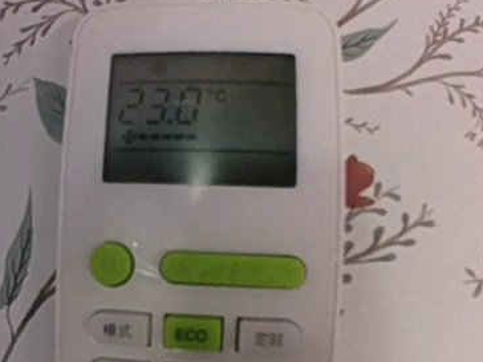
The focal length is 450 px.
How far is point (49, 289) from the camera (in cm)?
10.2
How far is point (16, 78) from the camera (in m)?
0.104
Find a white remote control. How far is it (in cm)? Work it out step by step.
Location: (202, 222)
Edge pixels: (59, 280), (337, 288)
Apparent span = √((337 − 59)² + (288 − 280)²) = 278 px
Actual span ≈ 5.2 cm
Distance from the camera = focal length × actual span ÷ apparent span = 450 × 5.2 ÷ 278 = 8.4 cm
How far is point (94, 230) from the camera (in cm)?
8.4
